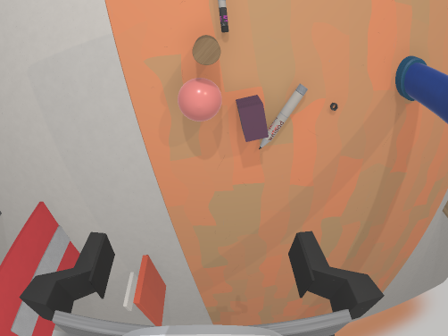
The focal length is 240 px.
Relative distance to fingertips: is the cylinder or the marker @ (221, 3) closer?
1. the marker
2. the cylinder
2.

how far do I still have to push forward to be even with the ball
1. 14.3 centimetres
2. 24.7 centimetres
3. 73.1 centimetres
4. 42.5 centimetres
2.

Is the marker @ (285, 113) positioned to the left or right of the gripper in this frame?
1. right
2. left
1.

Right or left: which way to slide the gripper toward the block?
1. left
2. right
2.

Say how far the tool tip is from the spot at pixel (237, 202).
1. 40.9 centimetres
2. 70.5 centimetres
1.

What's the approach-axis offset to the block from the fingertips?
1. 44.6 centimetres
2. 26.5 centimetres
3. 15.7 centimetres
2.

